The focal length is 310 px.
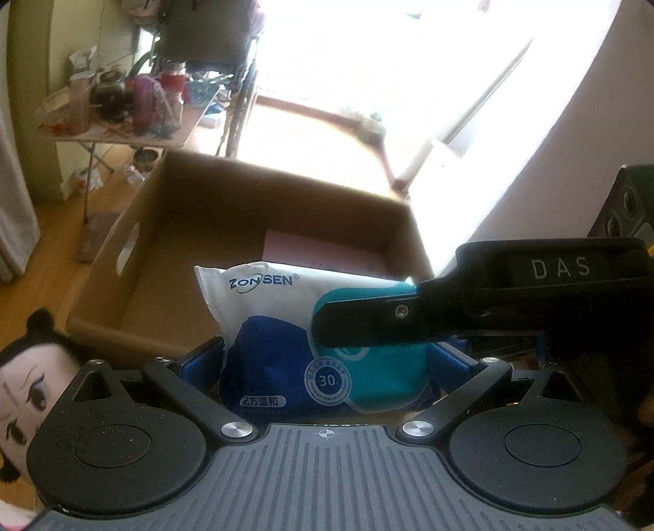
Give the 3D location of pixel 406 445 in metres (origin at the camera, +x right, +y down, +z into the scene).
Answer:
(0.017, 0.037, 0.061)

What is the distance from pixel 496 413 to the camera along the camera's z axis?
0.064 m

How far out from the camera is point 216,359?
12.1 centimetres

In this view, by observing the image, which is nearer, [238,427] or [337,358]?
[238,427]

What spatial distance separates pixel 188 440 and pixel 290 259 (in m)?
0.348

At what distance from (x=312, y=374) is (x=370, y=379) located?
0.024 m

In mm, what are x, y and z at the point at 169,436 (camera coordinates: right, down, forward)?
(-36, 36, 57)

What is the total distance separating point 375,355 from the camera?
4.91 inches

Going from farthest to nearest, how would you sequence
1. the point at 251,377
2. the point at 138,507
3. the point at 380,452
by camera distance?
1. the point at 251,377
2. the point at 380,452
3. the point at 138,507

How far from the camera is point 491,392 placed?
77 millimetres

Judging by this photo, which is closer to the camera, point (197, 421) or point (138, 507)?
point (138, 507)

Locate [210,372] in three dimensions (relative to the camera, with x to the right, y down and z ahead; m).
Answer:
(-0.048, 0.038, 0.116)

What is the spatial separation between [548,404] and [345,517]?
0.061m

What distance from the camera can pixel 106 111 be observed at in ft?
2.176

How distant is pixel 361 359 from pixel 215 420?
2.74 inches

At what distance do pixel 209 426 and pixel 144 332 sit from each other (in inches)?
11.61

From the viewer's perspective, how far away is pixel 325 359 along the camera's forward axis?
0.121 m

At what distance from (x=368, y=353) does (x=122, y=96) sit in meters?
1.010

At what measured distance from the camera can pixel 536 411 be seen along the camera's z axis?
0.061m

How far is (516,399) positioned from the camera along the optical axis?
8.3 centimetres

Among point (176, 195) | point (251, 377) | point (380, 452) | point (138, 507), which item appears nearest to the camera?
point (138, 507)

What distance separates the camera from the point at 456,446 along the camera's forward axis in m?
0.055

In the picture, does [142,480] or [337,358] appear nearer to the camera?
[142,480]
